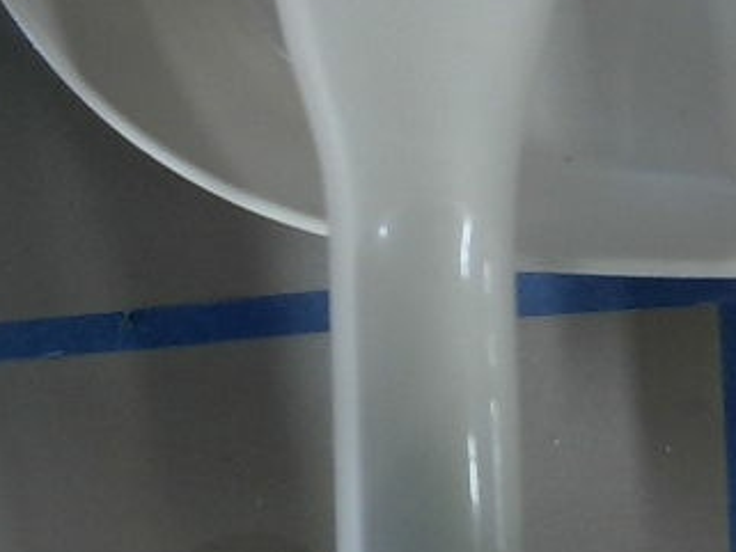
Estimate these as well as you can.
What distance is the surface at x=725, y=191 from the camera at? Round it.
I'd say 0.22 m.
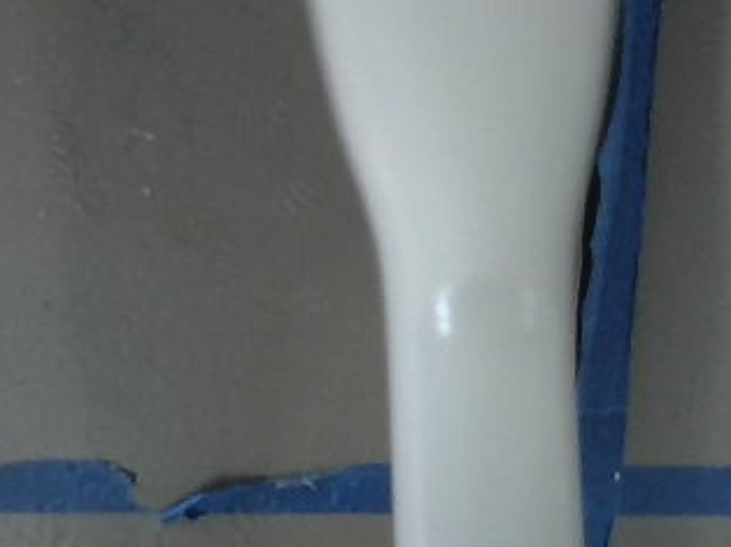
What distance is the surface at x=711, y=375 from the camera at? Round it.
I'd say 0.19 m.
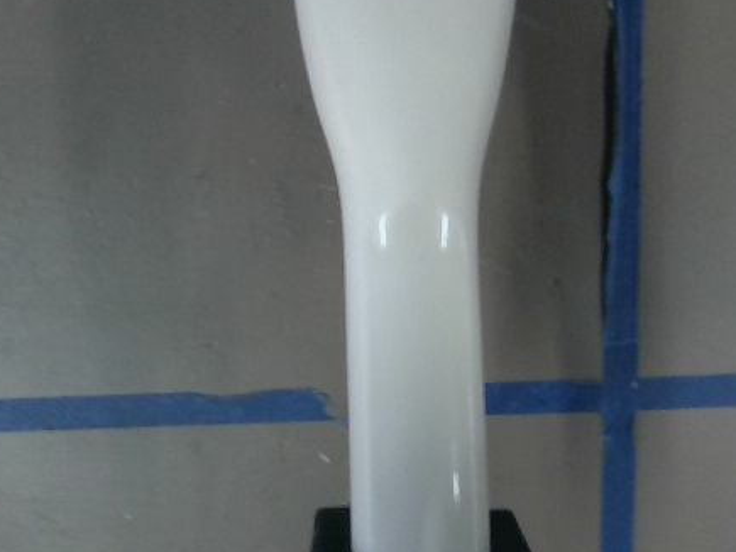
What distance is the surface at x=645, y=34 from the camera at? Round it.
I'd say 0.20 m.
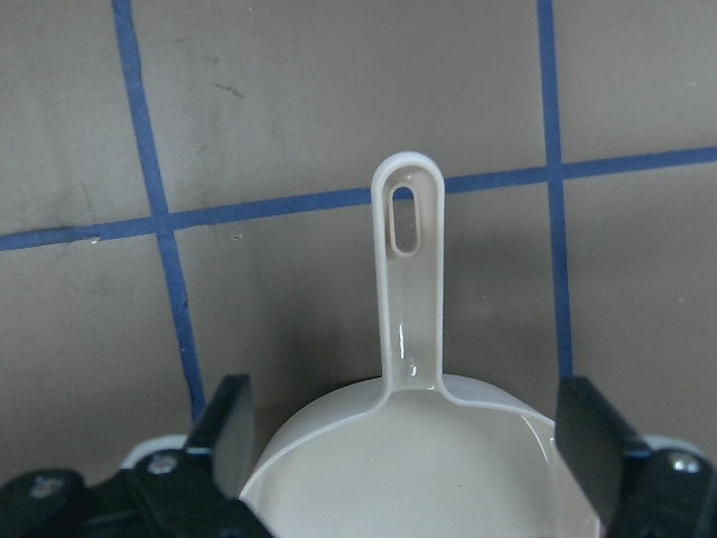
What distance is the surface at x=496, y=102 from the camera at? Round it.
I'd say 0.31 m.
